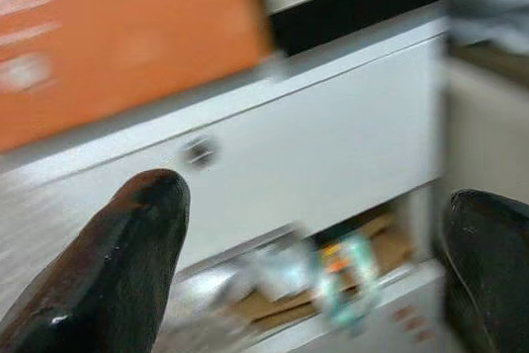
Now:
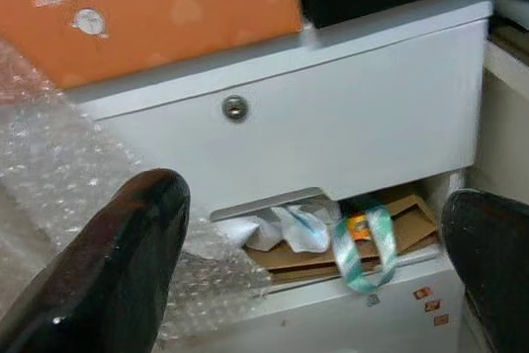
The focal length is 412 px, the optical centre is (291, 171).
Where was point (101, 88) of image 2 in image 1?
[47, 146]
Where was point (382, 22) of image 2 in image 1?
[343, 48]
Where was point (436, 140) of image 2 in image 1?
[402, 158]
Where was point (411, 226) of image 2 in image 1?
[383, 247]
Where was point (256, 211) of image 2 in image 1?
[229, 258]
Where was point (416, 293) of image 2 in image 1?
[396, 315]
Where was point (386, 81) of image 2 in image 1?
[351, 106]
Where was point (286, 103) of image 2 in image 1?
[254, 139]
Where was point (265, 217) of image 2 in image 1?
[239, 263]
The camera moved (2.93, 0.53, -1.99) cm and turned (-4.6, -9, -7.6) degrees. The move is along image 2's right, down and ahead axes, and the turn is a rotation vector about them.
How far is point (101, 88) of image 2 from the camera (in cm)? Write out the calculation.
Match in image 1: (47, 146)
Lens distortion: small
With the camera's turn undone = (47, 146) rotated by (4.6, 9, 7.6) degrees = (132, 90)
Disparity in x = 132 - 101 = 31 px
Pixels from centre = 132 - 291 = -159 px
Depth = (focal length · move right - pixels from centre · move ahead) / disparity = (412 · 2.93 - (-159) · (-1.99)) / 31 = (1207.16 - 316.41) / 31 = 890.75 / 31 = 28.7 cm
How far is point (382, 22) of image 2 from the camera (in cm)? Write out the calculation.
Match in image 1: (343, 48)
Lens distortion: small
With the camera's turn undone = (343, 48) rotated by (4.6, 9, 7.6) degrees = (432, 19)
Disparity in x = 432 - 382 = 50 px
Pixels from centre = 432 - 291 = 141 px
Depth = (focal length · move right - pixels from centre · move ahead) / disparity = (412 · 2.93 - 141 · (-1.99)) / 50 = (1207.16 - (-280.59)) / 50 = 1487.75 / 50 = 29.8 cm
